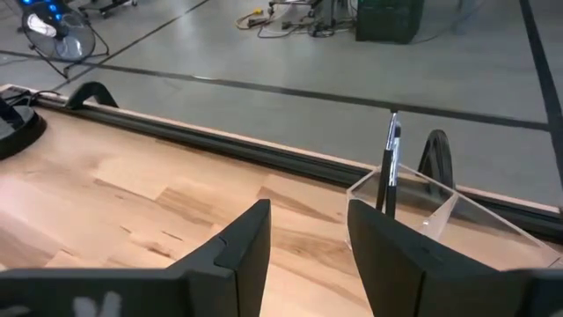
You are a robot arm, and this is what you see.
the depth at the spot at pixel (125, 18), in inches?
147.5 in
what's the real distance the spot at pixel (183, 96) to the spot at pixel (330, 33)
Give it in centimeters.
148.5 cm
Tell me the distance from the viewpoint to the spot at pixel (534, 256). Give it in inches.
9.5 in
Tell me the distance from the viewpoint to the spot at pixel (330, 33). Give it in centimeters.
267.7 cm
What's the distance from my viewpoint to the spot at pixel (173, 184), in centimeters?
36.5 cm
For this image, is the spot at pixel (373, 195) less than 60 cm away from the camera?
yep
